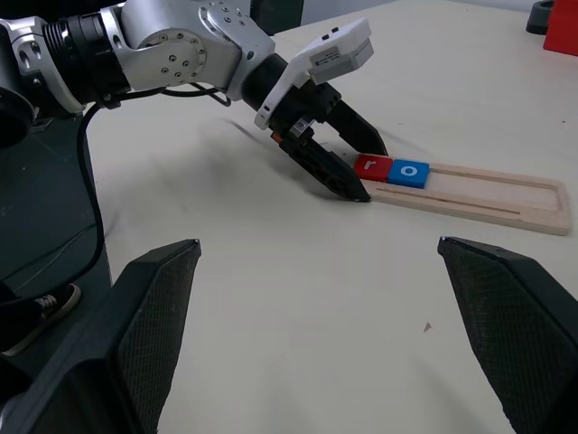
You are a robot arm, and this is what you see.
Find the distance between the point at (249, 34) and the camera. I need it in millimeters.
=> around 275mm
Farther one, the point at (30, 28) or the point at (543, 46)?
=> the point at (543, 46)
which is deeper the point at (165, 289) or the point at (273, 91)
=> the point at (273, 91)
